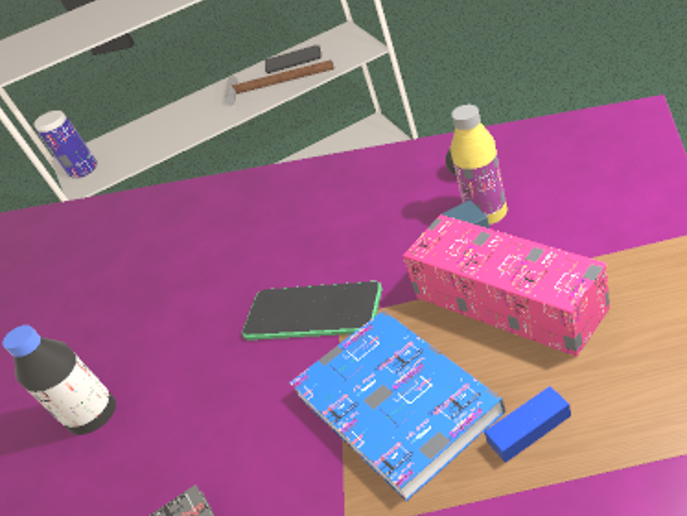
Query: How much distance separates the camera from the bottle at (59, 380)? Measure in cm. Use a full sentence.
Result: The camera is separated from the bottle at (59, 380) by 79.0 centimetres.
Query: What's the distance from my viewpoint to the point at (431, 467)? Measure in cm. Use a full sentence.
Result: Looking through the camera, the point at (431, 467) is about 65.2 centimetres away.
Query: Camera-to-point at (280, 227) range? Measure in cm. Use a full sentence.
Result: The point at (280, 227) lies at roughly 101.2 centimetres from the camera.
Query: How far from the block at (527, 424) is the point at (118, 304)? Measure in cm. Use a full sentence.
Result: The vector from the point at (118, 304) to the block at (527, 424) has a length of 57.1 centimetres.
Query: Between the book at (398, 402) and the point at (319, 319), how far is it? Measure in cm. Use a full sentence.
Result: The straight-line distance between the point at (319, 319) and the book at (398, 402) is 17.5 centimetres.
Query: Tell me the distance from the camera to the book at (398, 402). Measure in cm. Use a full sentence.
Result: In this image, the depth of the book at (398, 402) is roughly 70.5 centimetres.
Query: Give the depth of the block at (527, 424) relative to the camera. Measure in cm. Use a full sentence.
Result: The picture puts the block at (527, 424) at a depth of 64.2 centimetres.
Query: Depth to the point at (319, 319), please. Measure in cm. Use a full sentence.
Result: The point at (319, 319) appears at a camera distance of 84.6 centimetres.
